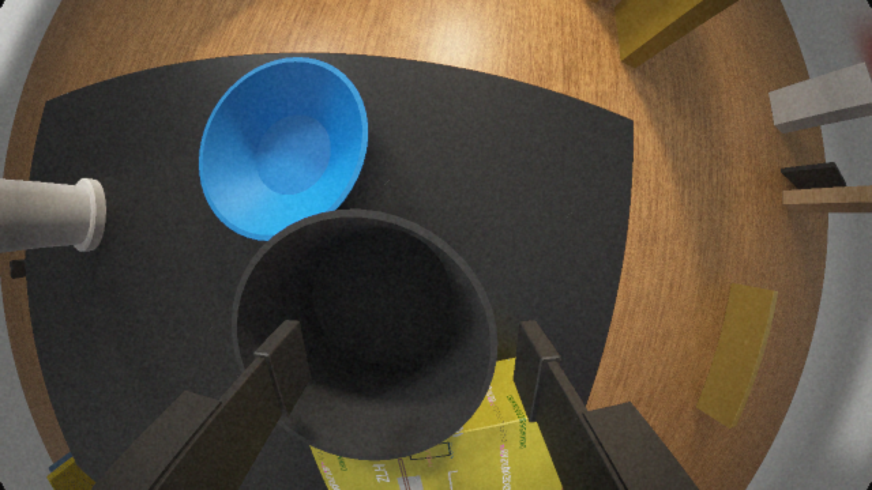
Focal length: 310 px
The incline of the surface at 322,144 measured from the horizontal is 1°.
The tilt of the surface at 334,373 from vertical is 2°.
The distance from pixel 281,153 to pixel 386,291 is 144 mm.
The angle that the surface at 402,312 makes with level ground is 0°.
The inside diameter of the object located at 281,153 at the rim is 133 mm.
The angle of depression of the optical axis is 85°.
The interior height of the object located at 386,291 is 109 mm.
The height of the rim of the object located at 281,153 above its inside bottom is 37 mm.
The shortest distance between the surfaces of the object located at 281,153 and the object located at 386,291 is 9 mm.
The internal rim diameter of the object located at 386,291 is 118 mm.
